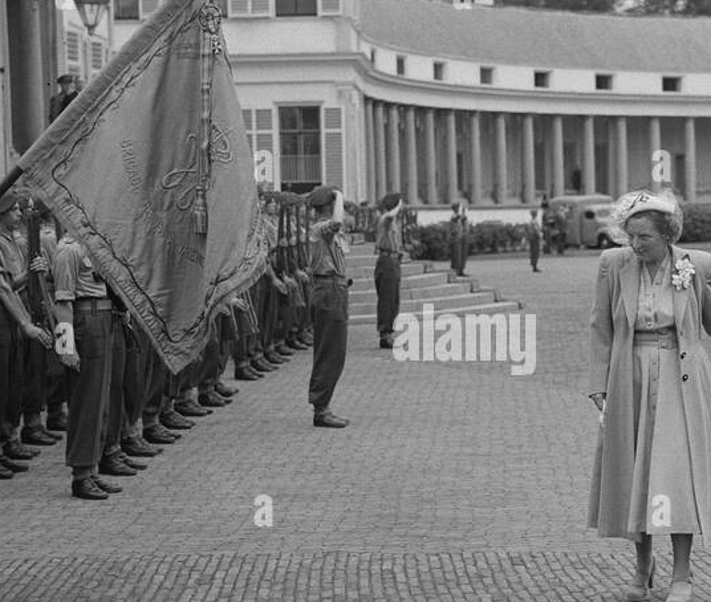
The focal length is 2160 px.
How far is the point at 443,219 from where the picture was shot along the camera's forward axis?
59310 millimetres

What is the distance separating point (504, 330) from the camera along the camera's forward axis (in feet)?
96.7

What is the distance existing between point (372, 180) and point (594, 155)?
66.5ft

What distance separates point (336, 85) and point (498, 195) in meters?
21.0

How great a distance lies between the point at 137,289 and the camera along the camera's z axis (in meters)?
8.37

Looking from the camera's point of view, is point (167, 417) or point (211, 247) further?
point (167, 417)

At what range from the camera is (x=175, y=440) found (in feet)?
56.2

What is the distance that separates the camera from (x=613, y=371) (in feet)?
32.4

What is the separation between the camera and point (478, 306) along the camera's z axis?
110ft

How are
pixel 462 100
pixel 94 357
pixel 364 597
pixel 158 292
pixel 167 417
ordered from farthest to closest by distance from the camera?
pixel 462 100 → pixel 167 417 → pixel 94 357 → pixel 364 597 → pixel 158 292

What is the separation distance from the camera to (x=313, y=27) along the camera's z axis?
4983 cm

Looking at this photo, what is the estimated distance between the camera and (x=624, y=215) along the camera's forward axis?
989 cm

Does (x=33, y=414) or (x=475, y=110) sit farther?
(x=475, y=110)

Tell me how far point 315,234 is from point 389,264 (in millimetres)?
7934

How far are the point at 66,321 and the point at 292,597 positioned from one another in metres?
4.33

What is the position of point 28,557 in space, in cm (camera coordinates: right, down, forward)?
(-171, 134, 1135)

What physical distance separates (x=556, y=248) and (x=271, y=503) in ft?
155

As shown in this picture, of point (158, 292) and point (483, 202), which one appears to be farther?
point (483, 202)

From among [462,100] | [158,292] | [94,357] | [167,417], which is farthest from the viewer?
[462,100]

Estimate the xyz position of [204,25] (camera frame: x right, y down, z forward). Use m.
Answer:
(-0.58, -1.07, 8.51)

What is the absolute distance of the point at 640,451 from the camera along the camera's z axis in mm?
9785

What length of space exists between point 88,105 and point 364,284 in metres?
25.6

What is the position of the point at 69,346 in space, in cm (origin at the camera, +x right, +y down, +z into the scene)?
(-179, 29, 1366)
